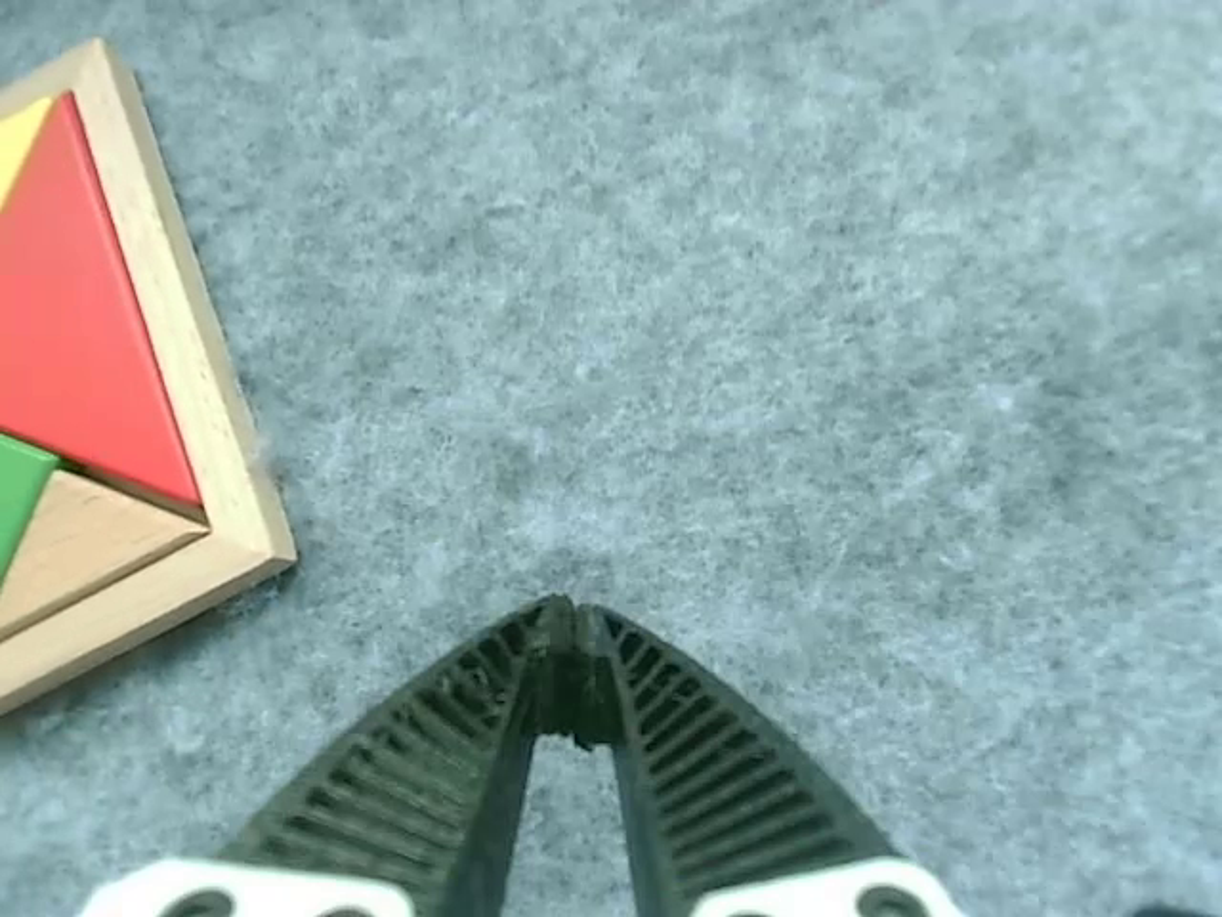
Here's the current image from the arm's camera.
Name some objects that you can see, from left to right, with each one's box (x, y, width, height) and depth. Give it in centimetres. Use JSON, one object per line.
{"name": "wooden tangram puzzle", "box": [0, 40, 294, 673], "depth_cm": 15.3}
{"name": "red triangle block", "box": [0, 94, 200, 412], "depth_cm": 15.9}
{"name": "green block", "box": [0, 434, 59, 149], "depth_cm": 15.6}
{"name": "yellow block", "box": [0, 97, 52, 111], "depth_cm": 17.4}
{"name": "natural wood triangle block", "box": [0, 470, 206, 168], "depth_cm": 15.2}

